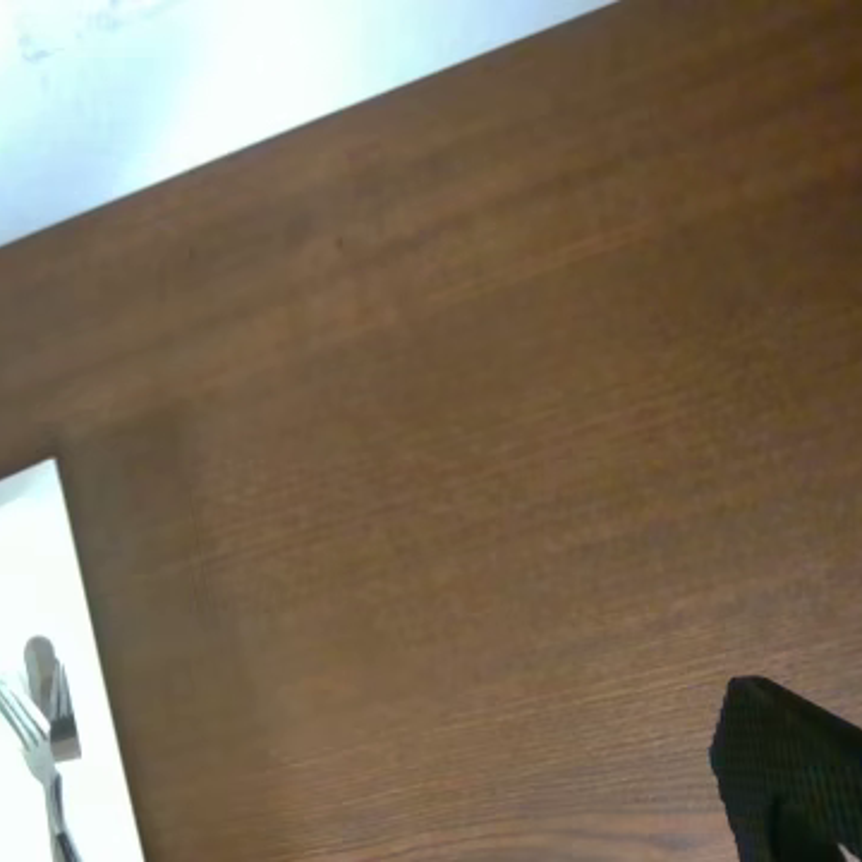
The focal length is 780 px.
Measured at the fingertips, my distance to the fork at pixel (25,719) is 14.6in.
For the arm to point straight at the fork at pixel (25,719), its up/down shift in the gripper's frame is 9.3in down.
